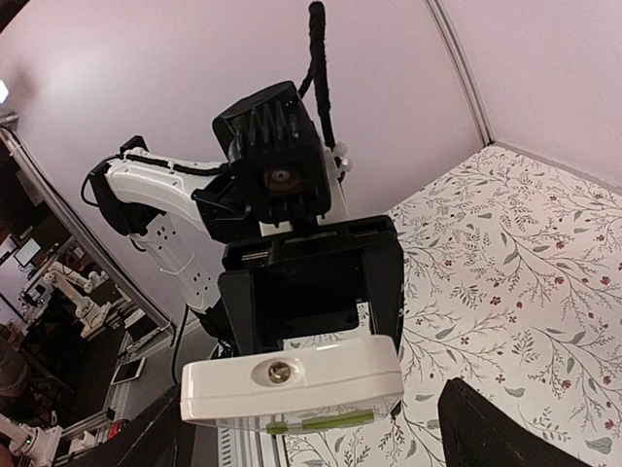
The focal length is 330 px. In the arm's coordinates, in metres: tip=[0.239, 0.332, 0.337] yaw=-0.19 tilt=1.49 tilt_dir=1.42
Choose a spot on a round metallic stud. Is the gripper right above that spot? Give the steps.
Round metallic stud: at (283, 370)
Spot straight below the gripper: below the image
Offset right in the image ≈ 0.007 m
Offset up in the image ≈ -0.009 m, after correcting for the viewing angle (in raw pixels, the point is above the landing spot)
Image right, in the arm's axes = (cos(yaw), sin(yaw)) = (cos(-0.19), sin(-0.19)) = (0.982, -0.189)
Image up, in the arm's axes = (-sin(yaw), cos(yaw)) = (0.189, 0.982)
Move = offset right * image right + offset up * image up = 0.007 * (0.982, -0.189) + (-0.009) * (0.189, 0.982) = (0.005, -0.010) m
New position = tip + move = (0.239, 0.332) + (0.005, -0.010) = (0.244, 0.322) m
Length of the move = sqrt(0.005^2 + (-0.010)^2) = 0.011 m
Lined up (within 0.02 m)? 0.011 < 0.02, so yes
